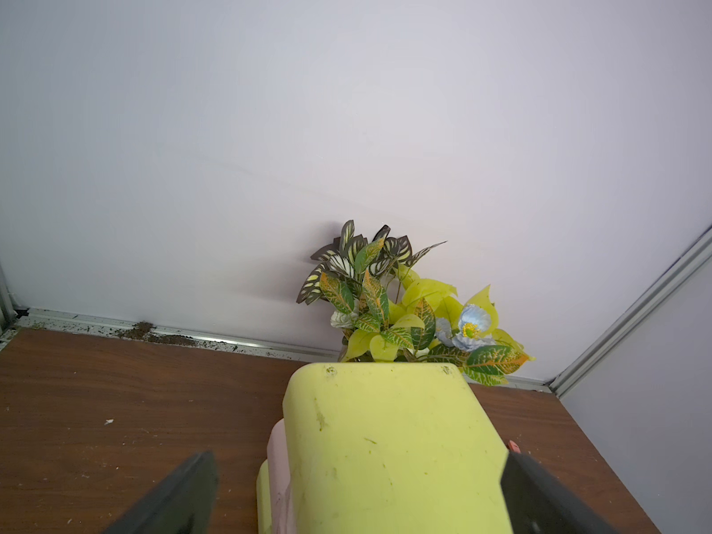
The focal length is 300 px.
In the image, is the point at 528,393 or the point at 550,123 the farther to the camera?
the point at 528,393

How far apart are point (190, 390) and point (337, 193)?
35.5cm

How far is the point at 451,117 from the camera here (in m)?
0.416

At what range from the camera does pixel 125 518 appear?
0.210ft

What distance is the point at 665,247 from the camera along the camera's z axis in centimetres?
60.2

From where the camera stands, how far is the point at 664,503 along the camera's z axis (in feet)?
1.819

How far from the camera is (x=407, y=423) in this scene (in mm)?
242

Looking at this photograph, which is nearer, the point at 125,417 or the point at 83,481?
the point at 83,481

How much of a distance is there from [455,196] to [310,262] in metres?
0.253

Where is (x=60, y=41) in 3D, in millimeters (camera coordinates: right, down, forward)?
(-300, -213, 320)

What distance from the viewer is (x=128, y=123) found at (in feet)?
1.195

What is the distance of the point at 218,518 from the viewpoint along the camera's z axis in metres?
0.327

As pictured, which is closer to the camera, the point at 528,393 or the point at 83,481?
the point at 83,481

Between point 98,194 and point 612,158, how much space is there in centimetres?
74.5

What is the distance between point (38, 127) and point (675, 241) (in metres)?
1.022

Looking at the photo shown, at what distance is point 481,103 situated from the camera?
41.2 centimetres

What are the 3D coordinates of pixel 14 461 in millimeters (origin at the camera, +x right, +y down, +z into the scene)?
(-377, 199, 310)

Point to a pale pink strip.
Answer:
[279,443]
